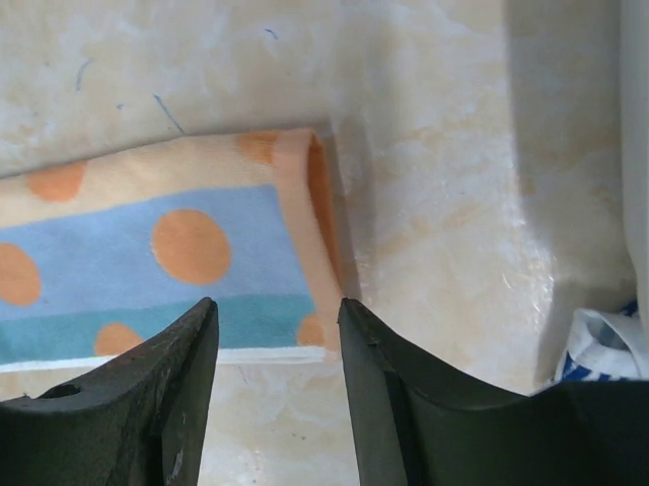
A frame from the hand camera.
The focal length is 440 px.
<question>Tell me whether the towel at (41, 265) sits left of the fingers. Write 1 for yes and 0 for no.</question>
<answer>1</answer>
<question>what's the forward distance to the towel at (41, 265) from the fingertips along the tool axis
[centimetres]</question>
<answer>Close to 8.5 centimetres.</answer>
